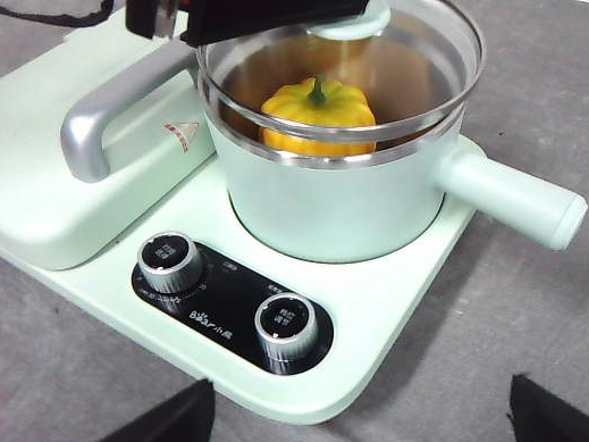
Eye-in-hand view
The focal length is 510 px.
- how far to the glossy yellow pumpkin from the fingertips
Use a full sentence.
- The separation between the fingertips and the glossy yellow pumpkin measures 10.2 in.
